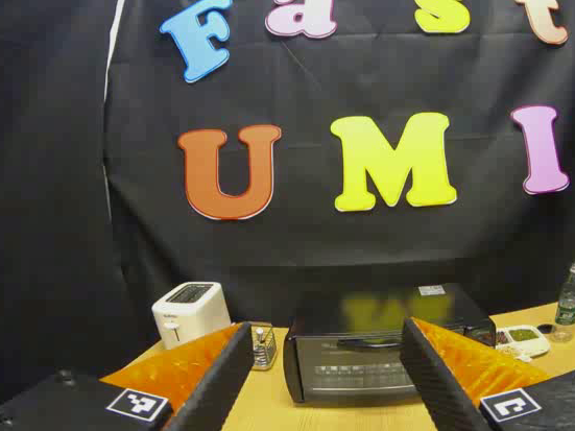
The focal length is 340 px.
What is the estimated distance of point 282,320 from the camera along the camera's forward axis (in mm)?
888

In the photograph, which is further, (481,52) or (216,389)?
(481,52)

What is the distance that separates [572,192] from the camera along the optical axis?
68.8cm

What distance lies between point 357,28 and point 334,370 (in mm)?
990

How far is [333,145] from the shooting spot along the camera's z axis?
2.831 ft

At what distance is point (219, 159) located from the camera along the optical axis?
92.0cm

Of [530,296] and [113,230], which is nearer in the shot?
[530,296]

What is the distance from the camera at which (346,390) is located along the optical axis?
46.7 cm

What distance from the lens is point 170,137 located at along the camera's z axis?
0.94 metres

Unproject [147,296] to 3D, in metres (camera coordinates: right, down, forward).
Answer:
(-0.453, 0.302, 0.981)

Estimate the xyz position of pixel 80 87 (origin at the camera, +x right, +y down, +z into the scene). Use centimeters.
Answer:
(-66.2, -41.8, 81.8)

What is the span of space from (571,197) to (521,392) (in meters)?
0.97

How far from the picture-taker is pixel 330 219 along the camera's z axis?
86.4 cm

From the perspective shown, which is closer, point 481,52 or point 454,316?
point 454,316

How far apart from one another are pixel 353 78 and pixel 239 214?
21.15 inches

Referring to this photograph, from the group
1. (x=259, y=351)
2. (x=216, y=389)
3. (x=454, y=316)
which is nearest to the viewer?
(x=216, y=389)

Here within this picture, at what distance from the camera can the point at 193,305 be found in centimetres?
65.4

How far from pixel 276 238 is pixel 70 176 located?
627 mm

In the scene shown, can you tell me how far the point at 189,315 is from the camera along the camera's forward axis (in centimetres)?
62.5

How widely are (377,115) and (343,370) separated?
2.356 feet

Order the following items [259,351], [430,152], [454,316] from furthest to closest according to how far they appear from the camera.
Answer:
[430,152] → [259,351] → [454,316]

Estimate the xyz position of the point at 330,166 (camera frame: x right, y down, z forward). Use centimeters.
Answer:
(11.2, -14.6, 86.5)

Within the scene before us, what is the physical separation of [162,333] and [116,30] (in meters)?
1.14
